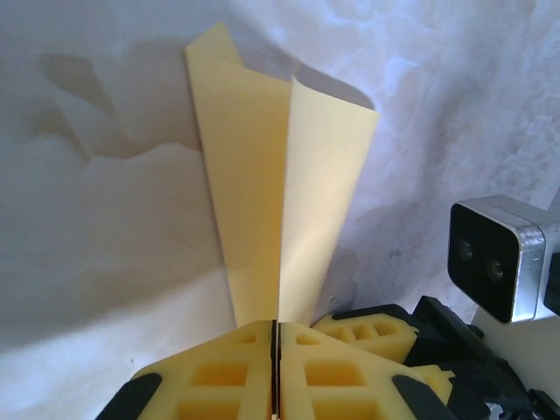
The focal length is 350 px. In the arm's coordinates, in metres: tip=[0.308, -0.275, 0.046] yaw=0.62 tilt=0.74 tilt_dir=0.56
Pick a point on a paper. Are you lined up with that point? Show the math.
Paper: pixel (284, 144)
Spot straight below the gripper: (215, 284)
Gap right in the picture ≈ 0.026 m
Gap up in the picture ≈ 0.043 m
Picture right, in the arm's axes = (cos(yaw), sin(yaw)) = (cos(0.62), sin(0.62)) = (0.814, 0.581)
Picture up, in the arm's axes = (-sin(yaw), cos(yaw)) = (-0.581, 0.814)
Move = gap right × picture right + gap up × picture up = 0.026 × (0.814, 0.581) + 0.043 × (-0.581, 0.814) = (-0.004, 0.050) m
Goal = tip + move = (0.308, -0.275) + (-0.004, 0.050) = (0.304, -0.225) m
Distance to move = √((-0.004)² + 0.050²) = 0.050 m
Lined up (within 0.02 m)? 0.050 ≥ 0.02, so no
